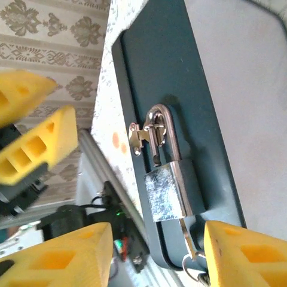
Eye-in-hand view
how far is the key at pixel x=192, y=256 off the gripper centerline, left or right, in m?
It comes to 0.018 meters to the right.

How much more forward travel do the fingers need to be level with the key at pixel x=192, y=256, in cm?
1.2 centimeters more.

